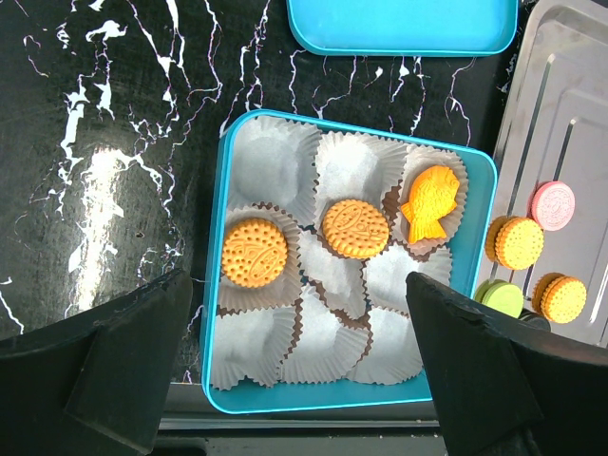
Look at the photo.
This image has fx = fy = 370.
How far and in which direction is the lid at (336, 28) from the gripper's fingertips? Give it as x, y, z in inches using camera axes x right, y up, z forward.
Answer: (0.9, 6.4, 4.2)
